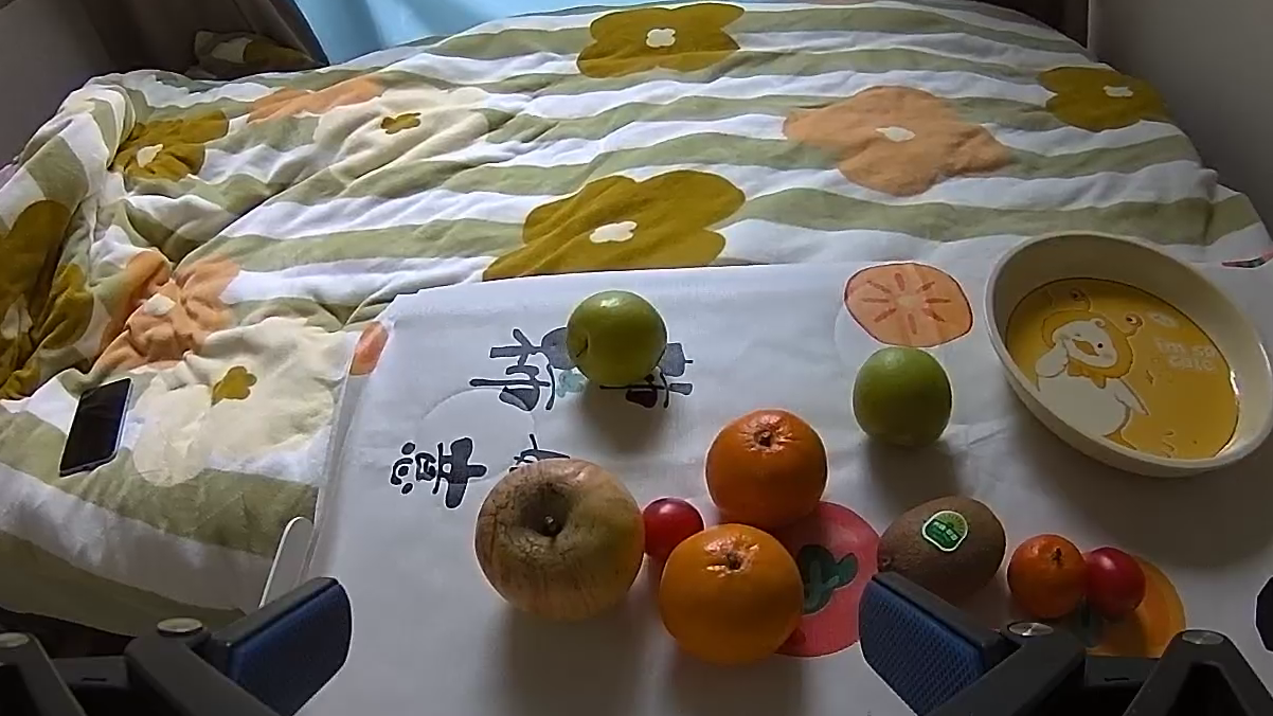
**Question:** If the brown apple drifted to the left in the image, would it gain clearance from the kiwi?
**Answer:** yes

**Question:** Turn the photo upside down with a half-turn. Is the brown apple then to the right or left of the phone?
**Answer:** left

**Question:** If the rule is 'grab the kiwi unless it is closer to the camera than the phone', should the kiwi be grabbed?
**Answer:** no

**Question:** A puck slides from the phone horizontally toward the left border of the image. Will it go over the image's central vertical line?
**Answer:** no

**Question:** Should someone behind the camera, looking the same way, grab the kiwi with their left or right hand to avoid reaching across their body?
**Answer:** right

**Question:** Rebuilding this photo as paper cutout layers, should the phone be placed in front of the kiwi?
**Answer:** no

